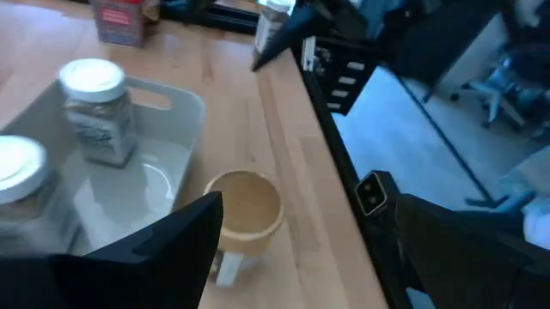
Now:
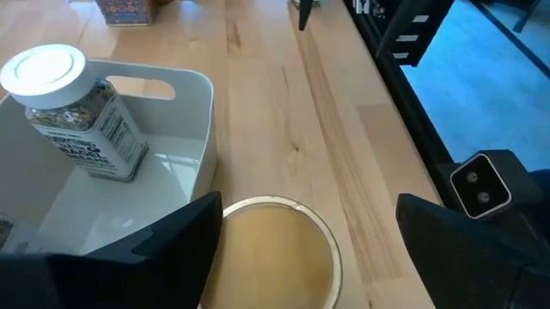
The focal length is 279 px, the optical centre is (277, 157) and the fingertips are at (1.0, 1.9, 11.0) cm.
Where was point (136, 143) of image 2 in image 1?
[132, 139]
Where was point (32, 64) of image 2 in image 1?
[85, 69]
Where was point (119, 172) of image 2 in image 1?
[117, 158]
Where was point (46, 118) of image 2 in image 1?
[83, 108]
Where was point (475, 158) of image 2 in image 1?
[369, 175]
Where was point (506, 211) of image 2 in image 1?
[384, 209]
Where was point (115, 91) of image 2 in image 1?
[131, 98]
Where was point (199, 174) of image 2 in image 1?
[186, 171]
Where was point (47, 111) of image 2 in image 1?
[86, 103]
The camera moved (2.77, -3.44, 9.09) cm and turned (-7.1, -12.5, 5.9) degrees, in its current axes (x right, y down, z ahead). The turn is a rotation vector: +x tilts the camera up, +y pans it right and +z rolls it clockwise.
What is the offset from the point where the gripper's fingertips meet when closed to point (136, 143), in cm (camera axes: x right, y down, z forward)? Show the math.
Match in image 1: (132, 139)
Lens distortion: small
Corrected for the turn = (132, 139) rotated by (7.1, 12.5, -5.9) degrees = (199, 118)
Parallax in x = 199 - 136 = 63 px
Pixels from centre = 199 - 277 = -78 px
Depth = (focal length · move right - pixels from centre · move ahead) / parallax = (279 · 2.77 - (-78) · 9.09) / 63 = (772.83 - (-709.02)) / 63 = 1481.85 / 63 = 23.5 cm
Right of the camera = (x - centre x) · depth / focal length = (136 - 277) · 23.5 / 279 = -11.9 cm
Down from the camera = (y - centre y) · depth / focal length = (143 - 157) · 23.5 / 279 = -1.2 cm
Offset = (right, down, depth) - fingertips = (-11.9, -1.2, 23.5) - (1.0, 1.9, 11.0) = (-12.9, -3.1, 12.5) cm
Would closing now pinch that exact spot? no
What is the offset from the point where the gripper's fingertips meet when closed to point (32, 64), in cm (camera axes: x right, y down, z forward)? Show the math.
Match in image 1: (85, 69)
Lens distortion: small
Corrected for the turn = (85, 69) rotated by (7.1, 12.5, -5.9) degrees = (150, 58)
Parallax in x = 150 - 32 = 118 px
Pixels from centre = 150 - 277 = -127 px
Depth = (focal length · move right - pixels from centre · move ahead) / parallax = (279 · 2.77 - (-127) · 9.09) / 118 = (772.83 - (-1154.43)) / 118 = 1927.26 / 118 = 16.3 cm
Right of the camera ≈ -14.5 cm
Down from the camera ≈ -5.5 cm
Offset = (right, down, depth) - fingertips = (-14.5, -5.5, 16.3) - (1.0, 1.9, 11.0) = (-15.5, -7.4, 5.3) cm
Would closing now pinch that exact spot? no
